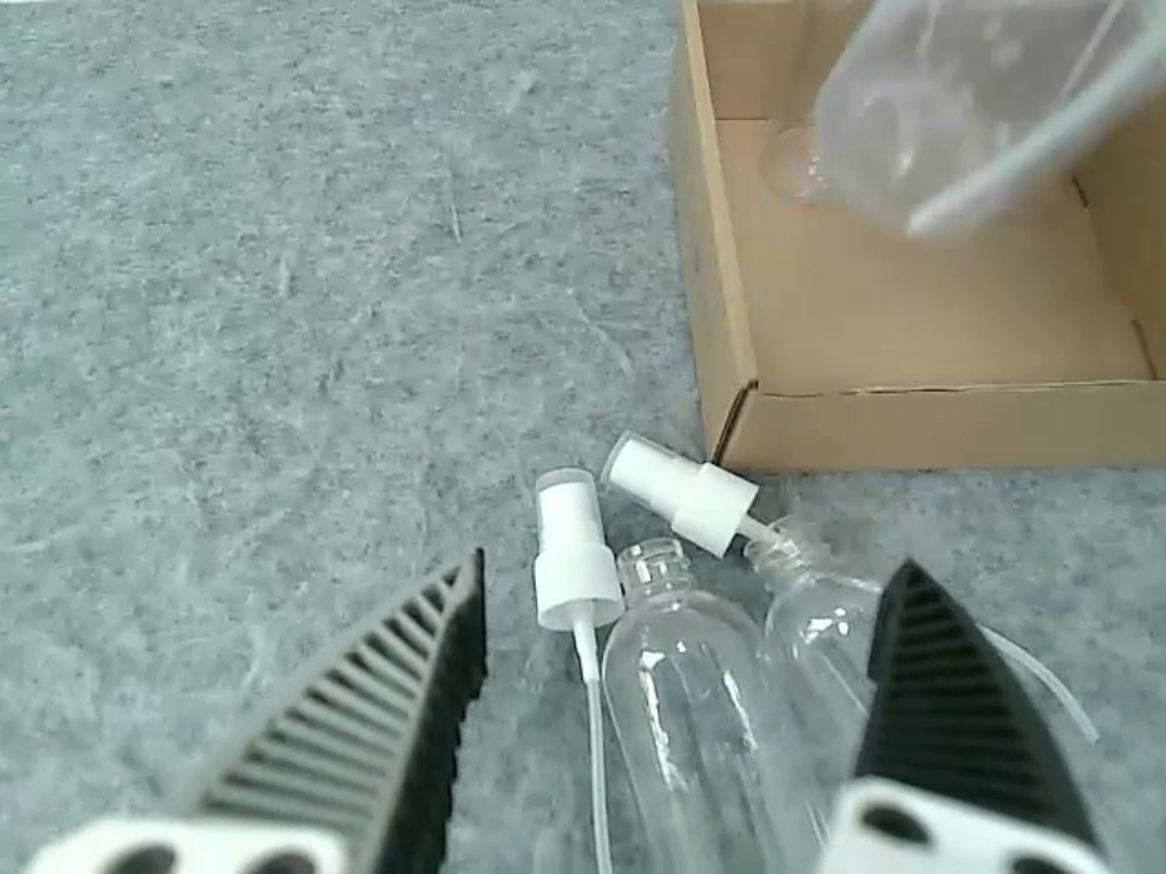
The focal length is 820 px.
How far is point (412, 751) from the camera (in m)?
0.087
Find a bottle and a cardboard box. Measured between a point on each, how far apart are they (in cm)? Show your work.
Bottle: at (711, 738), depth ≈ 21.5 cm
Cardboard box: at (857, 346), depth ≈ 27.1 cm
Gap in the image plane ≈ 12.2 cm
Depth gap = 27.1 − 21.5 = 5.6 cm
Total distance = √(gap in the image plane² + depth gap²) = √(12.2² + 5.6²) = 13.4 cm
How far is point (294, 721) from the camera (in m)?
0.089
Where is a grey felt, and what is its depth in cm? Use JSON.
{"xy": [337, 255], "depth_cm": 28.9}
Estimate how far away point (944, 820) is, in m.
0.074
